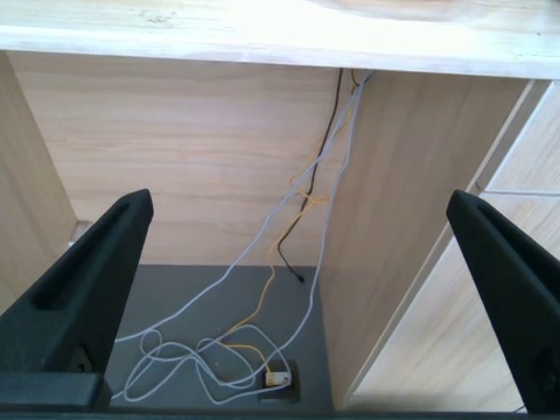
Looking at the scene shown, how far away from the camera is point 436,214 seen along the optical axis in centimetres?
54.0

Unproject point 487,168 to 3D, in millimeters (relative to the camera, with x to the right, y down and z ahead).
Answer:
(219, -44, 425)

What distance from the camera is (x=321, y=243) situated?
4.084ft

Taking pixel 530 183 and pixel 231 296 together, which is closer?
pixel 530 183

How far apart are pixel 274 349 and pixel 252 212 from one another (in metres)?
0.400

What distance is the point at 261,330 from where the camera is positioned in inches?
46.44

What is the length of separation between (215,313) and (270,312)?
0.167 meters

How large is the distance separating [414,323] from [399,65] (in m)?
0.472

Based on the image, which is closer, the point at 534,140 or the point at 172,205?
the point at 534,140

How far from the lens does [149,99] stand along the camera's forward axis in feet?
2.942

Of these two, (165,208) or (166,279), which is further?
(166,279)

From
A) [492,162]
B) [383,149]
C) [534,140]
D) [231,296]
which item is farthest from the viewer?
[231,296]

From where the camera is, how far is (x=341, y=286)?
1.022m

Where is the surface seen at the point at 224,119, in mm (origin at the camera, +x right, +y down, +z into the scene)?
(-131, -212, 936)

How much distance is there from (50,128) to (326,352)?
0.937 m

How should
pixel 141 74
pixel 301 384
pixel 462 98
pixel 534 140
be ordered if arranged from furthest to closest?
pixel 301 384
pixel 141 74
pixel 462 98
pixel 534 140

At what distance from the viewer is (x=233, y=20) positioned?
1.067 ft

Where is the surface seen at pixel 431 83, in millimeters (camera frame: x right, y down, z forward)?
(214, -180, 571)

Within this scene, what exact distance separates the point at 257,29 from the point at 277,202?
0.822 metres

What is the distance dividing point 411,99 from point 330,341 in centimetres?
72.6

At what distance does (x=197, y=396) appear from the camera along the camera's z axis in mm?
1056

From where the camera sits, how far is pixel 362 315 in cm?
84.6

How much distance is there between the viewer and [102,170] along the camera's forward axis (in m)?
1.040
